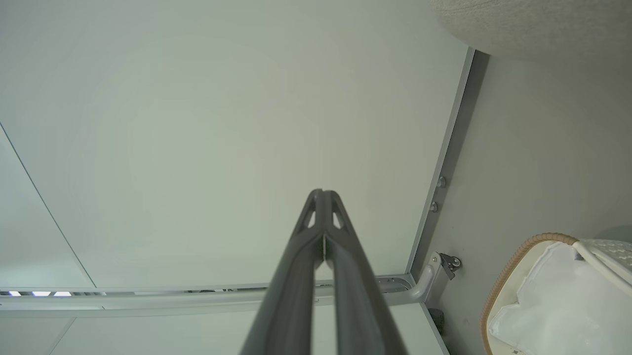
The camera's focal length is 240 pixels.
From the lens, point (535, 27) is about 18 cm away.
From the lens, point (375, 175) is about 71 cm away.
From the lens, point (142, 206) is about 70 cm away.
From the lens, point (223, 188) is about 70 cm away.
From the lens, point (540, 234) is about 33 cm away.
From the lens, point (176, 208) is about 71 cm away.
